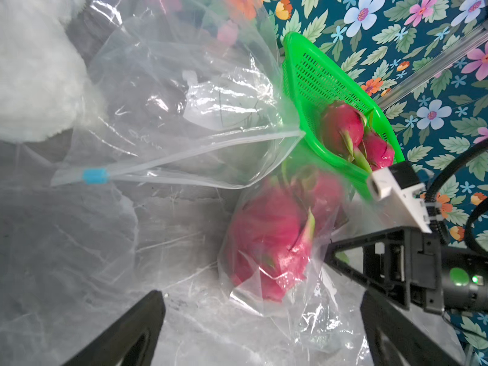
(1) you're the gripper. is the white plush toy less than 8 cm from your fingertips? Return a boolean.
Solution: false
